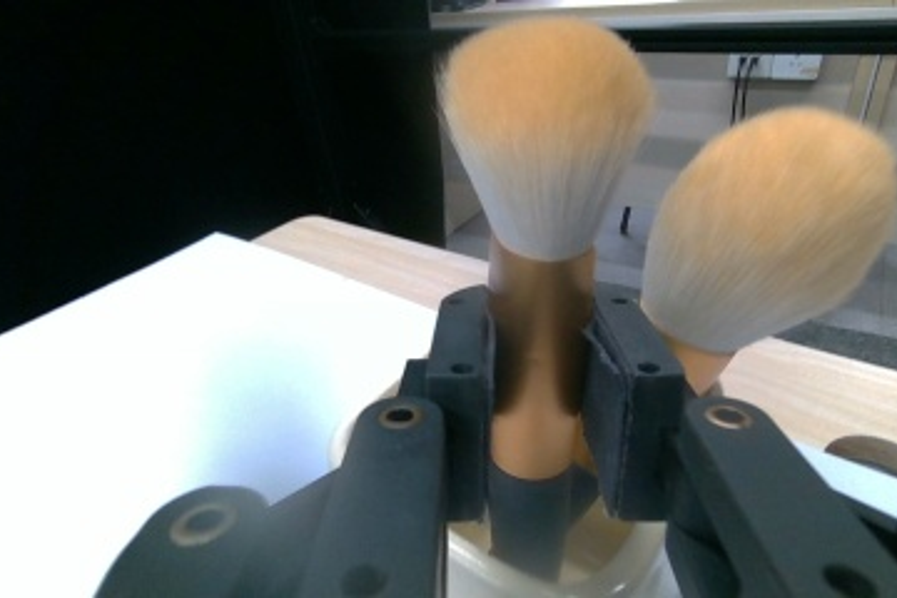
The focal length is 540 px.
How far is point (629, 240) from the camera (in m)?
1.843
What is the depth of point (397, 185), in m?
1.413
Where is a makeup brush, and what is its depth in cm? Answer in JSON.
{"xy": [773, 225], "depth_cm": 9.7}
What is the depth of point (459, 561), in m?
0.086
